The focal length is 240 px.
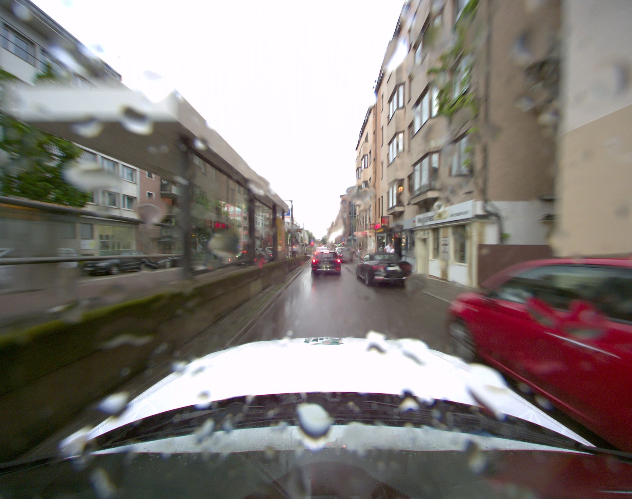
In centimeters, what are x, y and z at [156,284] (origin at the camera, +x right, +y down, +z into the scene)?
(-256, 56, 369)

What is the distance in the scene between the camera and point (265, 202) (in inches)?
396

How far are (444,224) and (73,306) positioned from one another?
1156 centimetres

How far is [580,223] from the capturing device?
5.12 m

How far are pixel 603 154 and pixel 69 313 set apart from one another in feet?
28.0

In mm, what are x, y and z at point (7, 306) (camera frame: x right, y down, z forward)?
(-3052, 557, 2304)

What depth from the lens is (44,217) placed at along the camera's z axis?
6.27 ft

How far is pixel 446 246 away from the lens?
10.6 meters

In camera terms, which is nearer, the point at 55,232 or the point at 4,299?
the point at 55,232

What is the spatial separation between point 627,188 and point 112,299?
26.9 feet

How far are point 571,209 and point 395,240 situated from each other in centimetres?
1307

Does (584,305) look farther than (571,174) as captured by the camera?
No

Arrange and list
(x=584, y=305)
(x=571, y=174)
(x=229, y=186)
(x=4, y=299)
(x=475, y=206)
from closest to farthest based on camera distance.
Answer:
(x=584, y=305)
(x=4, y=299)
(x=571, y=174)
(x=229, y=186)
(x=475, y=206)

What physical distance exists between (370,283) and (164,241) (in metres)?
30.3

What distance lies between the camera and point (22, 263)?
1.77 metres

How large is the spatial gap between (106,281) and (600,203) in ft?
57.5

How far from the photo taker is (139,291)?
3.22m

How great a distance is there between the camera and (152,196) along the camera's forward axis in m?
28.9

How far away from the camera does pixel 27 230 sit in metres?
1.87

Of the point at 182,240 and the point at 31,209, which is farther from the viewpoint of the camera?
the point at 182,240

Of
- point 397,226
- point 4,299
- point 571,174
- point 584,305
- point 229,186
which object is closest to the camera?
point 584,305

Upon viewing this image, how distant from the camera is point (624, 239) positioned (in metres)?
4.38

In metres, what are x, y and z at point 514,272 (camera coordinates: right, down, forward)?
(2.01, 0.24, 2.46)
